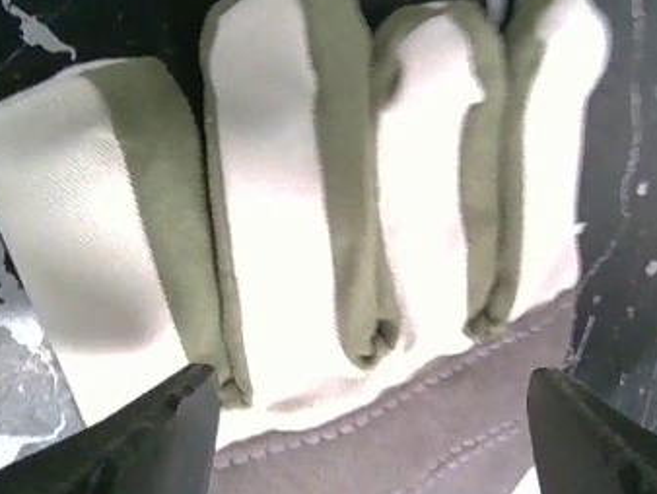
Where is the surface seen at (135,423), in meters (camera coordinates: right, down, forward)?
(-0.028, 0.025, 0.110)

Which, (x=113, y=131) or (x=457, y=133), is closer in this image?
(x=113, y=131)

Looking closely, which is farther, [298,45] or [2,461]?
[2,461]

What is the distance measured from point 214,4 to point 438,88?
1.83 inches

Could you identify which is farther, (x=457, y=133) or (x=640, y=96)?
(x=640, y=96)

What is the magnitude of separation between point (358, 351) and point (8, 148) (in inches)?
3.44

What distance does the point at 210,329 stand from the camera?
0.526 ft

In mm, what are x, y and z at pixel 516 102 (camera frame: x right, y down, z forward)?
(42, -33, 172)

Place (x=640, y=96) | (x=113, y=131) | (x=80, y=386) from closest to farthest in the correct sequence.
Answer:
(x=113, y=131) → (x=80, y=386) → (x=640, y=96)

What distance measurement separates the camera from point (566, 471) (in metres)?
0.12

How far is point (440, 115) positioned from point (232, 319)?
0.06 m

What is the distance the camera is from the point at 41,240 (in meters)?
0.14

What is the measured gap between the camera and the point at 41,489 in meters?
0.09

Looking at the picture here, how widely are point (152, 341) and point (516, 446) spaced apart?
12.5cm

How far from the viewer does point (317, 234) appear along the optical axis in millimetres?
156

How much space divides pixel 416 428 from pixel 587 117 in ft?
0.31

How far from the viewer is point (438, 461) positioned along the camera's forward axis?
0.21 meters

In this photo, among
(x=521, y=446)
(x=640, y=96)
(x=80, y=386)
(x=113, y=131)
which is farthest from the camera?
(x=521, y=446)

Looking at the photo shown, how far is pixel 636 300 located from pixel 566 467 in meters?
0.16

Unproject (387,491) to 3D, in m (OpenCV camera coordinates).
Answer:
(0.016, 0.065, 0.200)

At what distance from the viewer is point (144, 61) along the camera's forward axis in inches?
5.22

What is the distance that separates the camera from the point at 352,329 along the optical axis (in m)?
0.17

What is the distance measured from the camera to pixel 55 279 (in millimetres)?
142
